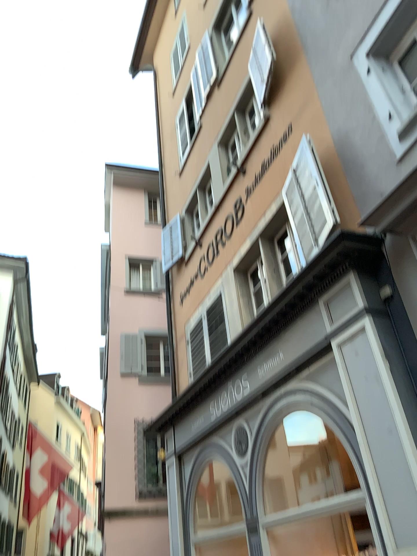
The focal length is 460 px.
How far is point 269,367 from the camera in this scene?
195 inches

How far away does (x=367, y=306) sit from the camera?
3.82m

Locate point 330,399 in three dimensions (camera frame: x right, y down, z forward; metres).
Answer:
(1.11, 1.15, 4.17)

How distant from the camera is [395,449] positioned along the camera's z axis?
330cm

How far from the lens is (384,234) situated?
376cm

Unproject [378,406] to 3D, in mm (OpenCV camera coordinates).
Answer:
(1276, 1002, 3463)

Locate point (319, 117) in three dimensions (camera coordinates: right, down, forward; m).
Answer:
(1.17, -1.62, 4.83)

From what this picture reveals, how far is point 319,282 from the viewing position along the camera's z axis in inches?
167

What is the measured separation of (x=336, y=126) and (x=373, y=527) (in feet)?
11.6

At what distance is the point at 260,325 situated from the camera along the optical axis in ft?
16.0

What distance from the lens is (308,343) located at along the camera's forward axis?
4453 mm

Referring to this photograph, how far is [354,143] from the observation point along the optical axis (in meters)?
4.39

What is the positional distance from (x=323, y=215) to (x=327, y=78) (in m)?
1.49

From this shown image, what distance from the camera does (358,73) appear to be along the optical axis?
14.5ft
